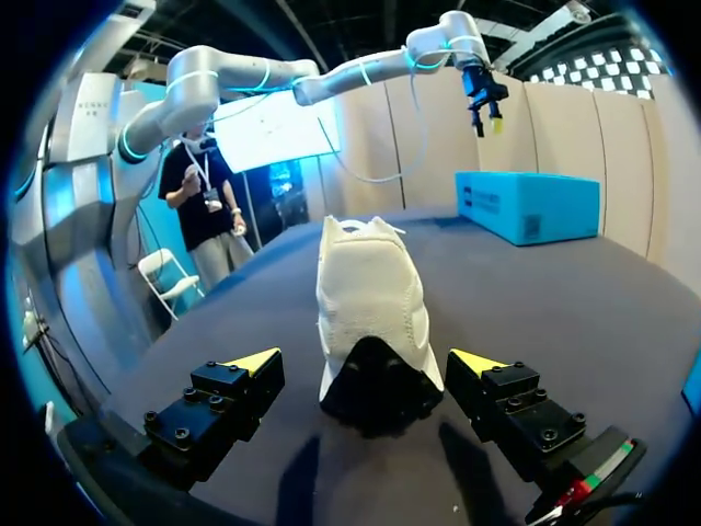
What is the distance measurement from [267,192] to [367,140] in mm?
1036

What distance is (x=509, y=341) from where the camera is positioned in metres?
0.179

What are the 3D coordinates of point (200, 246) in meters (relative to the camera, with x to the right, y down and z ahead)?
(-0.869, -0.125, 0.982)

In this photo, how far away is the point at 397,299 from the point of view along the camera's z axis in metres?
0.113

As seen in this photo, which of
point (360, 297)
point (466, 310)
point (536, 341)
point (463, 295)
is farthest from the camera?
point (463, 295)

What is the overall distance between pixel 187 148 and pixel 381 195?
153.7 centimetres

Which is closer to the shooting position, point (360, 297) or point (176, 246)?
point (360, 297)

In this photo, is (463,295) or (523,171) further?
(523,171)

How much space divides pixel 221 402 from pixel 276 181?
233.5 cm

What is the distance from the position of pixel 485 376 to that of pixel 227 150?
207.0cm

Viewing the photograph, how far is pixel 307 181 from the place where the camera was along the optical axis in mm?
2001

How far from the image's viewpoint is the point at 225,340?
0.246 m

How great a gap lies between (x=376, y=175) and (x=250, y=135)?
3.732ft

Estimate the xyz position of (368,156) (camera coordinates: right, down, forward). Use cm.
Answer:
(1.9, -97.4, 181.0)

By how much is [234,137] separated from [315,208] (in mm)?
1020

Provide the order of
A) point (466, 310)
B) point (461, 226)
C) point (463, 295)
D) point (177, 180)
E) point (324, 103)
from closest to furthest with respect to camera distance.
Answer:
1. point (466, 310)
2. point (463, 295)
3. point (461, 226)
4. point (177, 180)
5. point (324, 103)

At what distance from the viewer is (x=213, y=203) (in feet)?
3.186

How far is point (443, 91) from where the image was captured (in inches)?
54.93

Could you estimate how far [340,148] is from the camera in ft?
5.927

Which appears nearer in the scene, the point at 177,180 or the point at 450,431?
the point at 450,431

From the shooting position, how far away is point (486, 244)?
16.48 inches

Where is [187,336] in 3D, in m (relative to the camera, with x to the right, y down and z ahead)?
(-0.265, 0.100, 0.256)

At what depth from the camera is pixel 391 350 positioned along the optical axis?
0.108 meters
